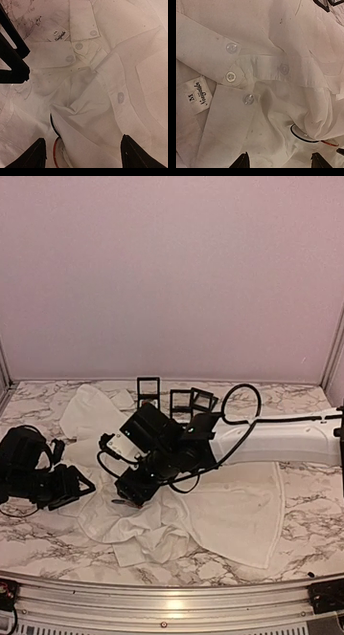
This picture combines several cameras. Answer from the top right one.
How far away from the fingertips is the collar label at (198, 94)? Reply in plain English. Answer: Close to 3.9 in.
How far does the brooch at (301, 137) sit to either side of the jaws? Reply in plain English. Answer: 1.1 in right or so.
How far must you still advance to be level with the brooch at (301, 137)? Reply in plain English. Answer: 2.1 in.
